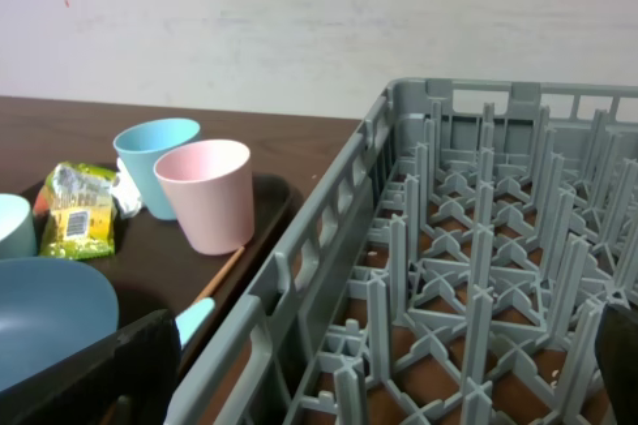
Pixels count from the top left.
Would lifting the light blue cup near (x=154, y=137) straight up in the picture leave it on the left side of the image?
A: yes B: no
A
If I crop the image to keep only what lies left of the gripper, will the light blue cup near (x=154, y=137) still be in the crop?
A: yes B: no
A
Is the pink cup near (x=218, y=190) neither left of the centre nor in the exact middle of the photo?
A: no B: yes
A
